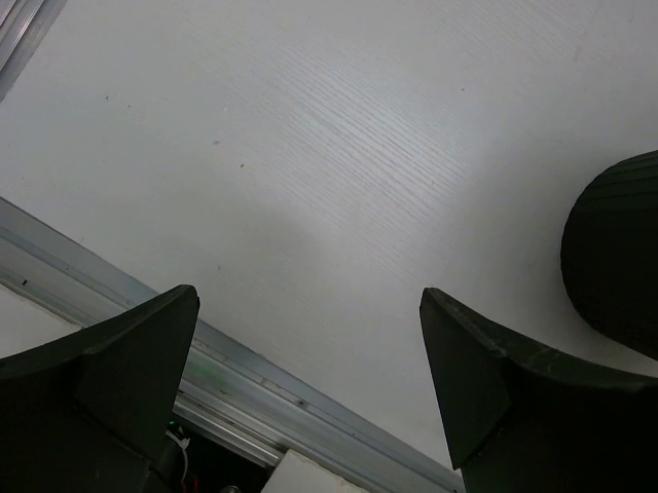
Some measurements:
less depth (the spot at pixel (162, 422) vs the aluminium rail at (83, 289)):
spot at pixel (162, 422)
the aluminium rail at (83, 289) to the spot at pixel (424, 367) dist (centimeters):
30.5
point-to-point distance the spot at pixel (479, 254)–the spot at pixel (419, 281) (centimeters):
6.0
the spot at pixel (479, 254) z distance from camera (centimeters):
36.4
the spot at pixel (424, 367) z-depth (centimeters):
36.9
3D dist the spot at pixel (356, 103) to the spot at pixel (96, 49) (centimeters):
21.3
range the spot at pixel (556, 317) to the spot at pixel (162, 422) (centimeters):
37.2
